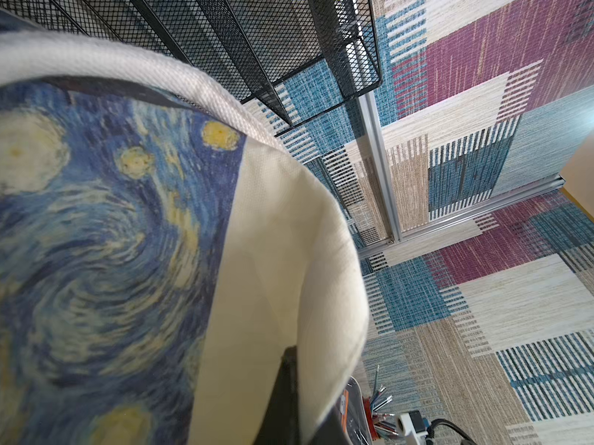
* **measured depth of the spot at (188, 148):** 11.6 cm.
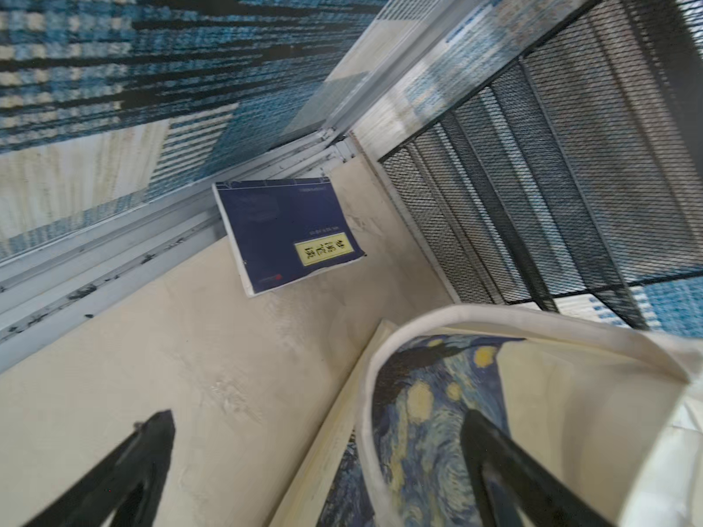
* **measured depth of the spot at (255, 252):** 32.9 cm.
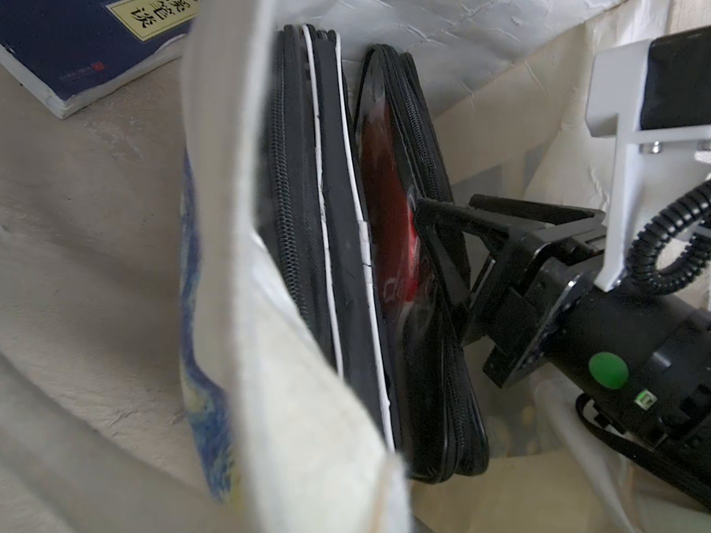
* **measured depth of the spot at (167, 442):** 23.2 cm.
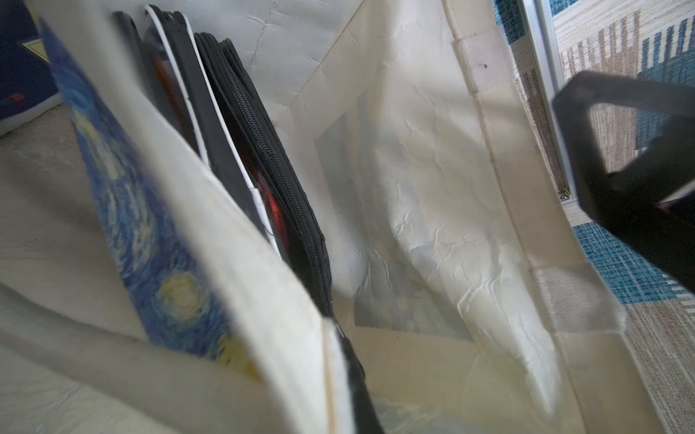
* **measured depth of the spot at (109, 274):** 19.8 cm.
